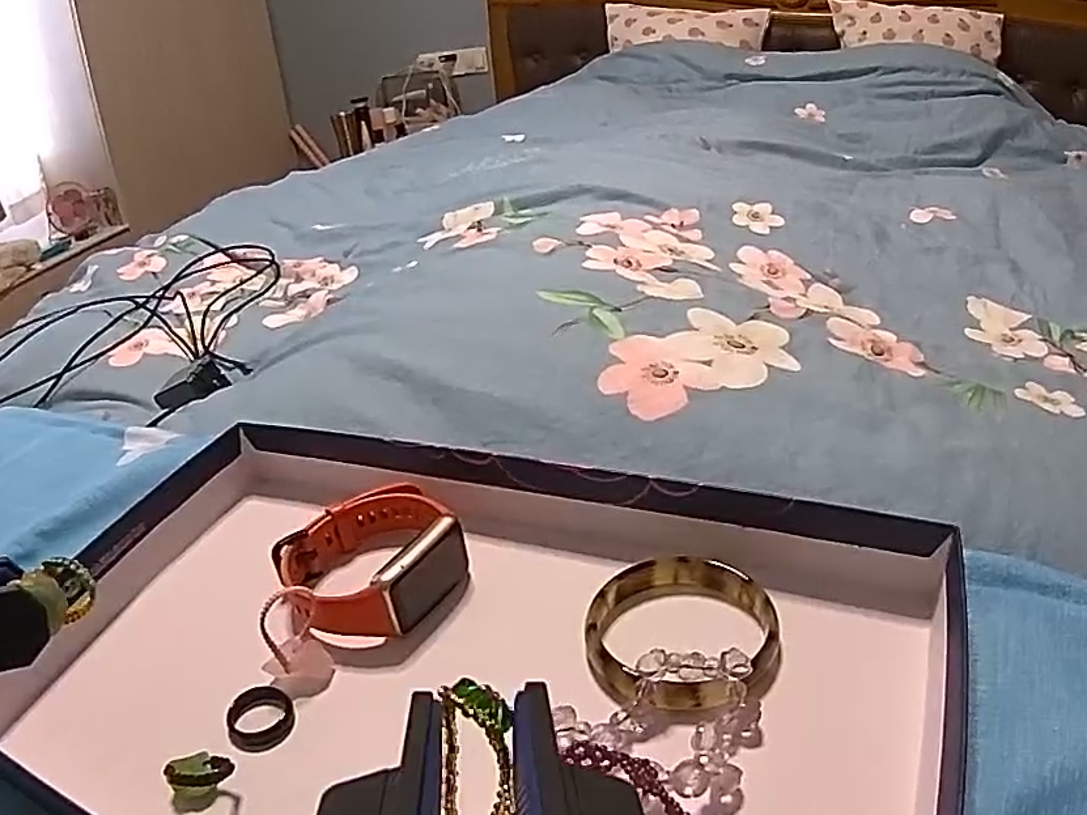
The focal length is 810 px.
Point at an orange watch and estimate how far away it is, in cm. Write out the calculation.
Pixel: (419, 578)
Edges: (307, 611), (452, 513)
Apparent size = √((452 − 307)² + (611 − 513)²) = 175 px
Actual size ≈ 6.0 cm
Distance from the camera = focal length × actual size ÷ apparent size = 810 × 6.0 ÷ 175 = 27.8 cm
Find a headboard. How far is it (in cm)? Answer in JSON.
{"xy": [1066, 58], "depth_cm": 129.0}
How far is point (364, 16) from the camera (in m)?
2.33
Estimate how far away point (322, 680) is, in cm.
25.6
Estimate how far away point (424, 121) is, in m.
2.34
